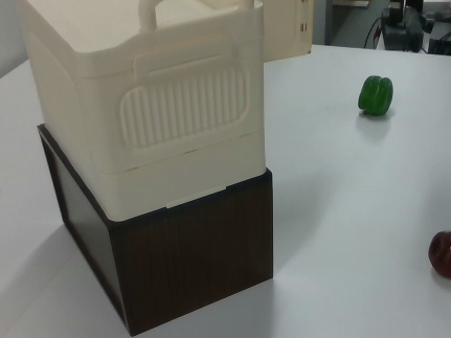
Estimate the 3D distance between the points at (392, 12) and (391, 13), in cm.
0.3
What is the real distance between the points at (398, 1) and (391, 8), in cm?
1.7
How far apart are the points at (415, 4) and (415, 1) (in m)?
0.006
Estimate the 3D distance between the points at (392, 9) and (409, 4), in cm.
10.2
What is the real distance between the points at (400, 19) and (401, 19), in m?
0.002
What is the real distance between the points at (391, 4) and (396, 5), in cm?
0.8
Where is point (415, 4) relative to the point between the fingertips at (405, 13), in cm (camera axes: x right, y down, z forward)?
2.5, -2.3, 2.7
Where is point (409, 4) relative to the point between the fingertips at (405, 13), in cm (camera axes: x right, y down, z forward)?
1.6, -2.5, 3.2
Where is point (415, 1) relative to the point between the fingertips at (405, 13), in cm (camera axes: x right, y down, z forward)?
2.5, -2.8, 2.4
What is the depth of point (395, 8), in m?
1.069
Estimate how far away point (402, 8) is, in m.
1.070
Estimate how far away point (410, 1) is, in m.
1.150
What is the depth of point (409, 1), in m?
1.151
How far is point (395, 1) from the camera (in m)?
1.061
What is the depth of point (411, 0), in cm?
114.8
